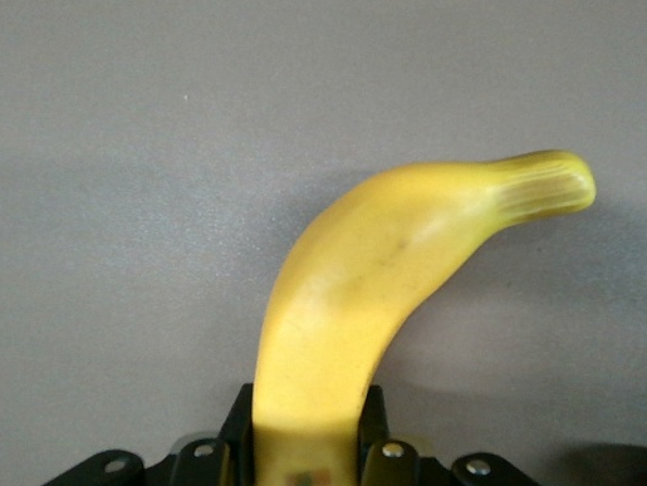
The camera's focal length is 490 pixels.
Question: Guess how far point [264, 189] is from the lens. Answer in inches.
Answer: That's 6.8 in.

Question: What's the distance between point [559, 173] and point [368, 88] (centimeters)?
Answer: I get 7.1 cm.

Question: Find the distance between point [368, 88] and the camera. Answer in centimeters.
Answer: Its depth is about 16.6 cm.

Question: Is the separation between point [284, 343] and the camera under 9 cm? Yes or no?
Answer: no

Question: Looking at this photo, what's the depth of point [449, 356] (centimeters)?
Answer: The depth is 16.3 cm.

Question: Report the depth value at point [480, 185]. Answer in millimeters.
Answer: 125 mm or so.

